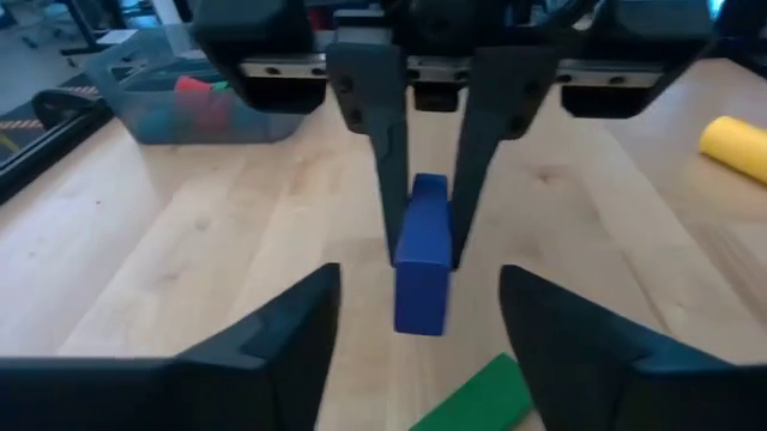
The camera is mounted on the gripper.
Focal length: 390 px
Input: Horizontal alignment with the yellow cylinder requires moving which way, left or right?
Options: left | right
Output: right
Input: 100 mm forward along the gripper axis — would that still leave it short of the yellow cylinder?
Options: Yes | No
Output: Yes
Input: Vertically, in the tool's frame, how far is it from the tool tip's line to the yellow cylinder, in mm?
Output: Up 13 mm.
